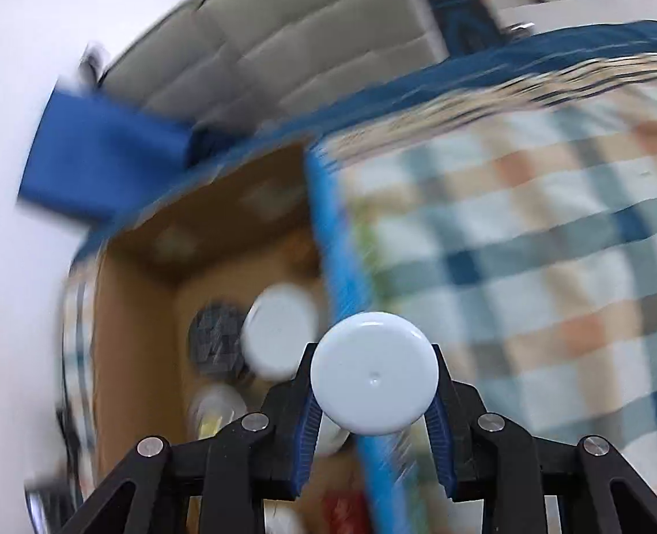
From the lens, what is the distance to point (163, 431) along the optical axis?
1.027 ft

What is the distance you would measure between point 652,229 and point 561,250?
8.8 cm

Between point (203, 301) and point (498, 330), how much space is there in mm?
298

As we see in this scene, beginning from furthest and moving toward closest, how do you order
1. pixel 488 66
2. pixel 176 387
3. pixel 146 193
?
pixel 146 193
pixel 176 387
pixel 488 66

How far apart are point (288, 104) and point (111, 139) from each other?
456 millimetres

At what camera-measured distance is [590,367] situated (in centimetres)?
19.9

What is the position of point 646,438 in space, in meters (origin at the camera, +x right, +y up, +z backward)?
(0.226, -0.129, -0.156)

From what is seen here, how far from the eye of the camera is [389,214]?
1.009 ft

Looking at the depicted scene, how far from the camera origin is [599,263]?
214 millimetres

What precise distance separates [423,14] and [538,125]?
1.617ft

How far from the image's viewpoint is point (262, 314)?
0.285 m

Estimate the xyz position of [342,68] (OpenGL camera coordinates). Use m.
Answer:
(0.021, 0.435, -0.694)

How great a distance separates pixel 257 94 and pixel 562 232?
32.01 inches

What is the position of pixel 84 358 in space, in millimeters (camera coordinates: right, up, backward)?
(-416, -151, -481)

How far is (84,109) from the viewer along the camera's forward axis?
2.171 feet

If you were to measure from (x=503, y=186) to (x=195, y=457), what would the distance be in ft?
0.947

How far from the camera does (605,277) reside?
0.209 meters

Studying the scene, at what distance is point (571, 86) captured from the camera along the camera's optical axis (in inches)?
9.71

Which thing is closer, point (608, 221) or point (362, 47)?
point (608, 221)

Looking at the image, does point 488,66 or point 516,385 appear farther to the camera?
point 488,66

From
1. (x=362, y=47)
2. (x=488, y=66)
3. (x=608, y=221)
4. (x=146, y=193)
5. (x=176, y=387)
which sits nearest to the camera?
(x=608, y=221)

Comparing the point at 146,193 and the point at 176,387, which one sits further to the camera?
the point at 146,193

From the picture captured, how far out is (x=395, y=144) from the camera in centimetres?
32.6
